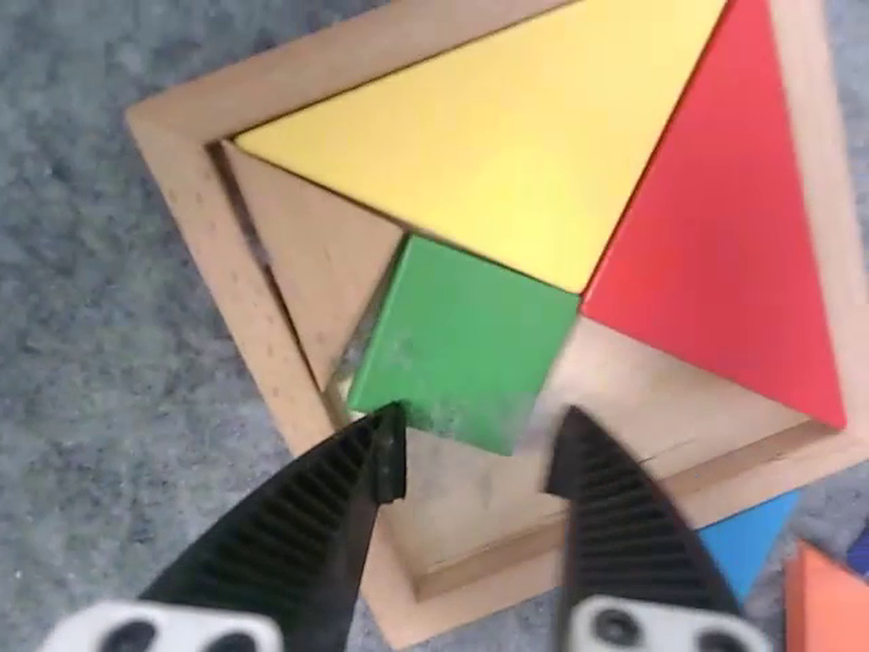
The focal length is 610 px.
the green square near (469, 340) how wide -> 3.7 centimetres
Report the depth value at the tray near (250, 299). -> 11.2 centimetres
